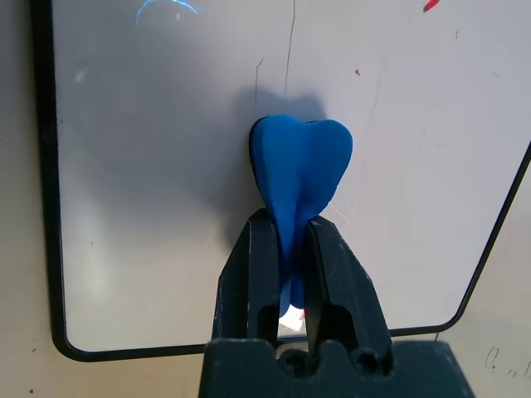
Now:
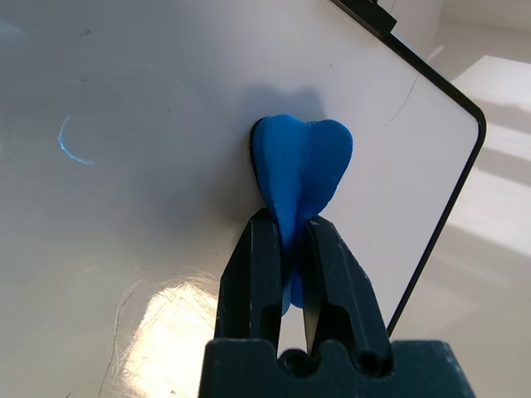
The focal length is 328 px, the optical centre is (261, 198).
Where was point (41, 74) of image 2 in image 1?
out of view
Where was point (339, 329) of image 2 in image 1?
on the gripper
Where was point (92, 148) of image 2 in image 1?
out of view
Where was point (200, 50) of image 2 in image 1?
out of view
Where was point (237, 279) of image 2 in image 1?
on the gripper
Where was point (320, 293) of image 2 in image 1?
on the gripper
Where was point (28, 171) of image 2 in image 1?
out of view
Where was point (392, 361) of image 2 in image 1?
on the gripper
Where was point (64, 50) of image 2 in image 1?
out of view
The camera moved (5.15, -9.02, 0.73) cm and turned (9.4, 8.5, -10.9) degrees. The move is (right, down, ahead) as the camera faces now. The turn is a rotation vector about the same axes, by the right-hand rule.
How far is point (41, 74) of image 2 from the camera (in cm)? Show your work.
In image 1: out of view, so can't triangulate
Depth by eye ~ 9.5 cm
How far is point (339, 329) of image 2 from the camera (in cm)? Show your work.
In image 1: it moves with the camera, so can't triangulate
Depth by eye ~ 8.2 cm
